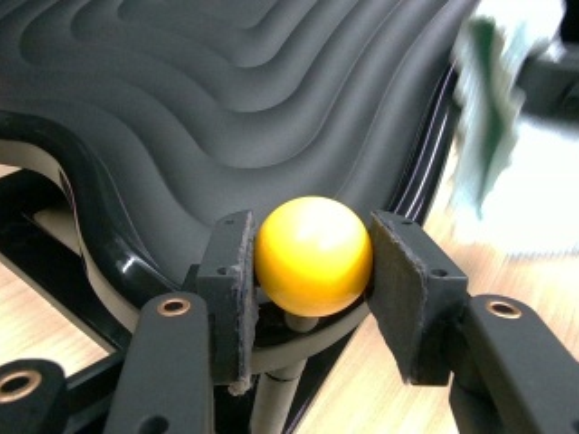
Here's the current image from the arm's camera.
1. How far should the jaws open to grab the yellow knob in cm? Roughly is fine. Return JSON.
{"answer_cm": 3}
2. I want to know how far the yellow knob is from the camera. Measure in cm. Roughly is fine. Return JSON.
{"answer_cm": 9}
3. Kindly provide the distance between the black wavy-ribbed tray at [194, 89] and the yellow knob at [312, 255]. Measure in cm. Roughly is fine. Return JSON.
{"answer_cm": 12}
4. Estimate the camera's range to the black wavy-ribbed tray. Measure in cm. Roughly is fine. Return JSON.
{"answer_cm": 18}
